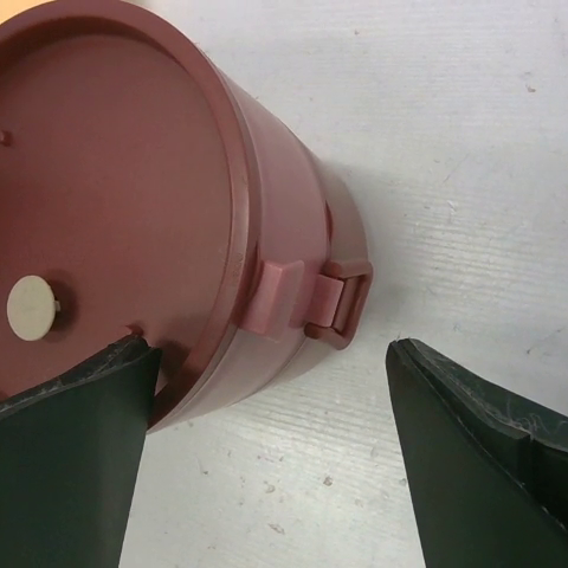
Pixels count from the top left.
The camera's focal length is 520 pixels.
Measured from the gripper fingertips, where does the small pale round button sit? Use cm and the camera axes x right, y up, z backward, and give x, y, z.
(-7.6, 1.0, -1.3)
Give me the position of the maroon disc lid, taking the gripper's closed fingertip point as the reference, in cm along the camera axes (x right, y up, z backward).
(-6.3, 5.7, -1.9)
